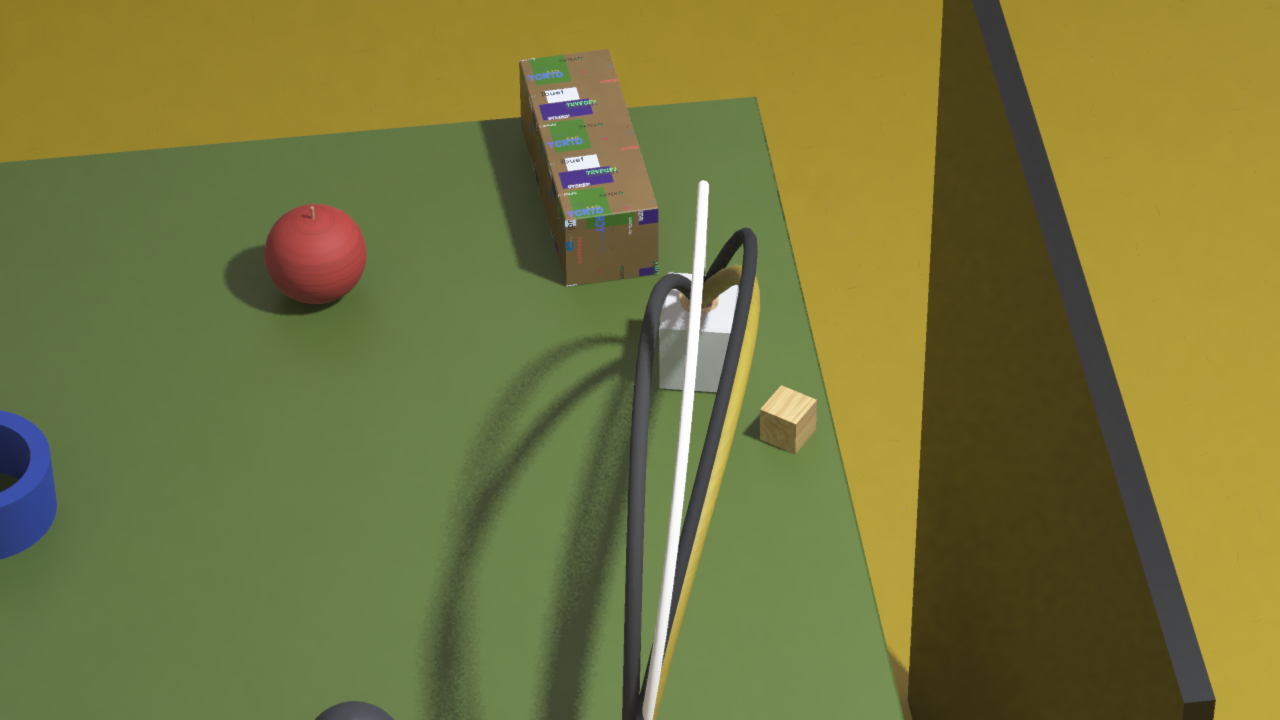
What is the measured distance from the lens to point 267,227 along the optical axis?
3.27 m

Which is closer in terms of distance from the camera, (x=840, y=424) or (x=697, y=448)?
(x=697, y=448)

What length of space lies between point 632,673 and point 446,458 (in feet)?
1.29

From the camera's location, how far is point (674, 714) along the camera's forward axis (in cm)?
291.0

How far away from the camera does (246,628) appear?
2.97 meters

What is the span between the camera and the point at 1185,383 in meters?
4.19

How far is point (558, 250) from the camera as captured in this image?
10.633ft

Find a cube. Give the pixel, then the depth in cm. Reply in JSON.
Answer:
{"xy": [788, 419], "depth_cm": 307.6}

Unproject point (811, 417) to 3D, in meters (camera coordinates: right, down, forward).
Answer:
(0.120, 0.040, 3.094)

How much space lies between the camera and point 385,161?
333.0 cm

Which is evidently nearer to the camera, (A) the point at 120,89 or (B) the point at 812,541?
(B) the point at 812,541

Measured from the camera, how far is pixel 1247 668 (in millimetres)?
3912

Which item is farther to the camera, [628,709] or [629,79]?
[629,79]

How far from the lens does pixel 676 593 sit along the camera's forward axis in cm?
276.5

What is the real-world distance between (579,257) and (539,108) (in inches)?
5.28

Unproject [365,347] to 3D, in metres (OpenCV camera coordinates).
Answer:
(-0.198, -0.009, 3.177)

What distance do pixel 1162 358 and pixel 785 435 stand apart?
47.08 inches

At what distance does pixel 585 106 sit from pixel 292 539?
44.2 centimetres
